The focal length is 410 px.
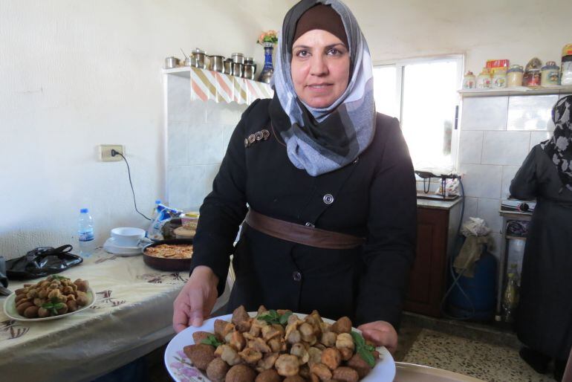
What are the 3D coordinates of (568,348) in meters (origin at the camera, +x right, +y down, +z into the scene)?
(1.56, 0.87, 2.29)

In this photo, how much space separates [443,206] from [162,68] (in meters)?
2.11

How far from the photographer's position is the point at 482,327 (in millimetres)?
2979

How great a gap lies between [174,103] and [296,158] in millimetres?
1914

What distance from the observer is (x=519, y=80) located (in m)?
3.00

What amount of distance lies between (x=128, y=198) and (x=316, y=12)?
1.90 meters

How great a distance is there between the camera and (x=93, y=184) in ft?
7.52

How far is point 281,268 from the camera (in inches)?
39.6

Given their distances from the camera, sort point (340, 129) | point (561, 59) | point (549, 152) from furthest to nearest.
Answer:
point (561, 59) > point (549, 152) > point (340, 129)

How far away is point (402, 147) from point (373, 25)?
2.98 m

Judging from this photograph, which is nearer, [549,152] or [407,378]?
[407,378]

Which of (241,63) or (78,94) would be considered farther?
(241,63)

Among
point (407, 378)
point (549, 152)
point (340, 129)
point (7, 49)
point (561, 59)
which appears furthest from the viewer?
point (561, 59)

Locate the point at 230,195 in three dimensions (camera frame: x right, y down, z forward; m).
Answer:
(-0.14, 0.01, 1.09)

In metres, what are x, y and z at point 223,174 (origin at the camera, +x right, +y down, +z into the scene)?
(-0.17, -0.04, 1.11)

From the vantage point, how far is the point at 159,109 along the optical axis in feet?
8.64

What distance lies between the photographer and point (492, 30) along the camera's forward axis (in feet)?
10.5

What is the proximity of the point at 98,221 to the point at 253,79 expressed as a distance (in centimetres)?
167

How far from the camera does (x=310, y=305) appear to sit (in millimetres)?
1006

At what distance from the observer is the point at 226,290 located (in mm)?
1979

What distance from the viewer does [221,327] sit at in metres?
0.79

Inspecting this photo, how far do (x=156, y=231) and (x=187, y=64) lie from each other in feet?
3.60

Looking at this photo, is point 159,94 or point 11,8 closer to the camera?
point 11,8
